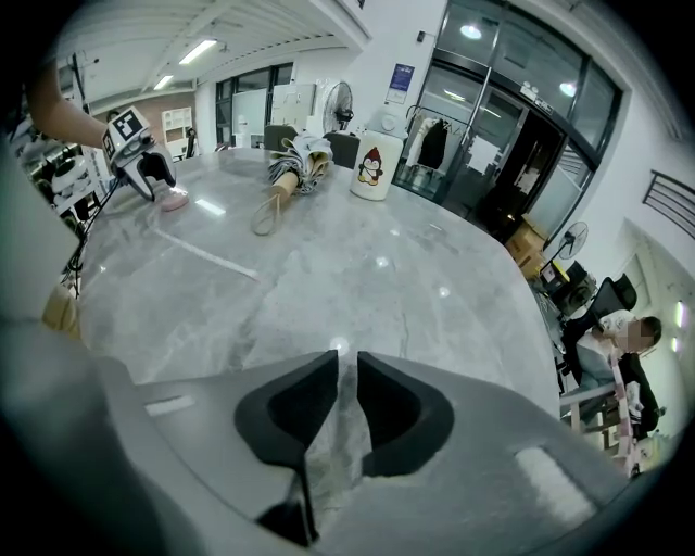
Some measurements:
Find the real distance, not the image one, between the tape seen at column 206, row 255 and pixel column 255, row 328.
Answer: 110 mm
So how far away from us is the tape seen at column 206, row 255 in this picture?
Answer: 147 mm
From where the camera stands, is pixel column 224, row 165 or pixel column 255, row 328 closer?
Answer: Pixel column 255, row 328
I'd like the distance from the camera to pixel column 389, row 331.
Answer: 133 mm
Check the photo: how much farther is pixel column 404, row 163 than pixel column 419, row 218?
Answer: 2184 mm
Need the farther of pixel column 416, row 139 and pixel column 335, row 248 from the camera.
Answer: Pixel column 416, row 139
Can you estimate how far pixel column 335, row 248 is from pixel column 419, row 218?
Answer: 223 mm
